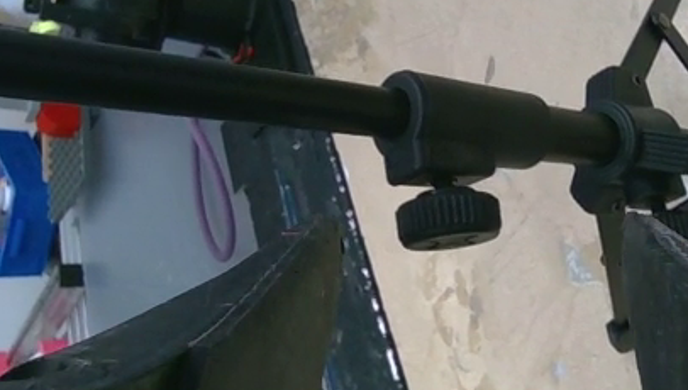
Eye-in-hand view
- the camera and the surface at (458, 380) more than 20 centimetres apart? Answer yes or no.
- yes
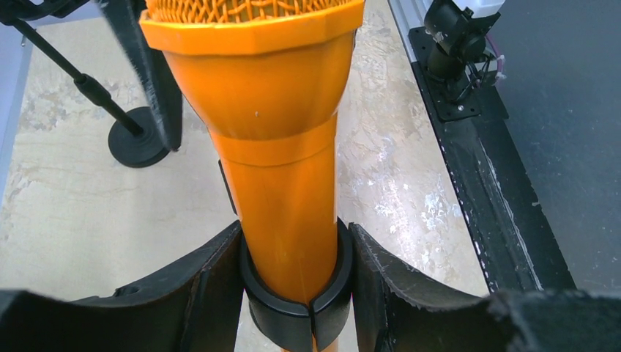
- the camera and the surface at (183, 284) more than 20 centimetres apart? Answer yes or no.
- no
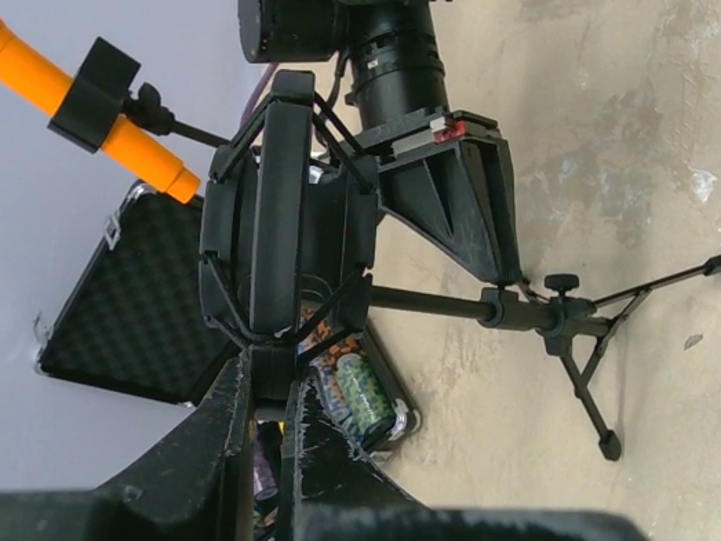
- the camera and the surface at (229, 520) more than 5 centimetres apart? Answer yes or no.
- yes
